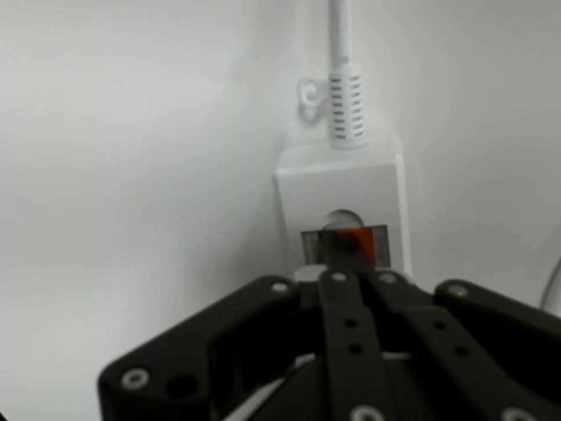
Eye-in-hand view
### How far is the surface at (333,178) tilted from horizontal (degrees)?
5

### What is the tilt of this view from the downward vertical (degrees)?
26

